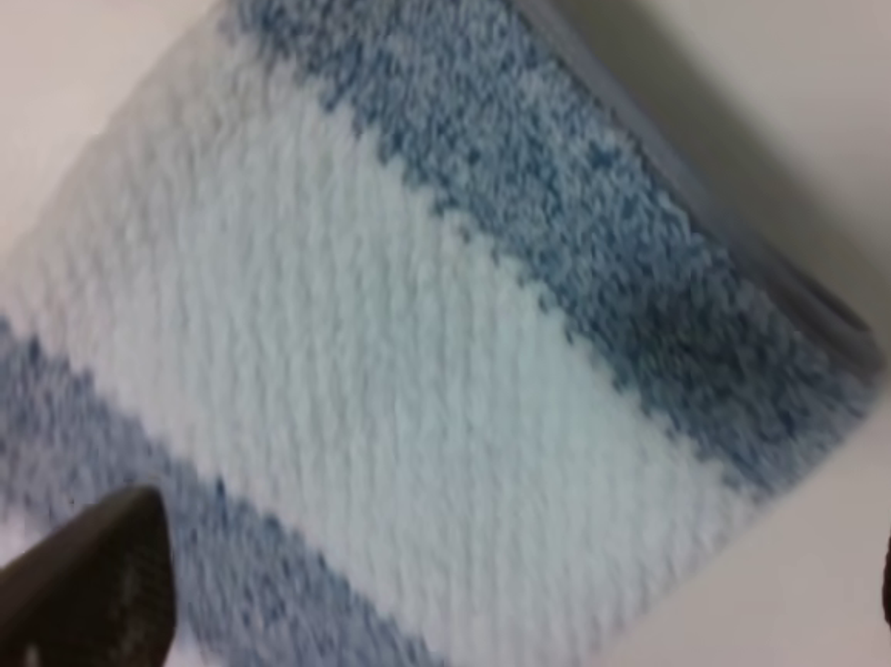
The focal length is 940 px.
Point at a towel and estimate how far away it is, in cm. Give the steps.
Location: (418, 370)
Endpoints: (119, 113), (614, 634)
Span in pixels = √((614 − 119)² + (634 − 113)²) = 719 px
Real span ≈ 17.7 cm
Depth = focal length × real span / span in pixels = 940 × 17.7 / 719 = 23.1 cm
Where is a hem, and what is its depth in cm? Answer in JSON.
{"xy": [666, 157], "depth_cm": 20.2}
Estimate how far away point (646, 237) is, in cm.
20.3
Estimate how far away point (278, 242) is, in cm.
21.8
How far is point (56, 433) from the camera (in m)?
0.241
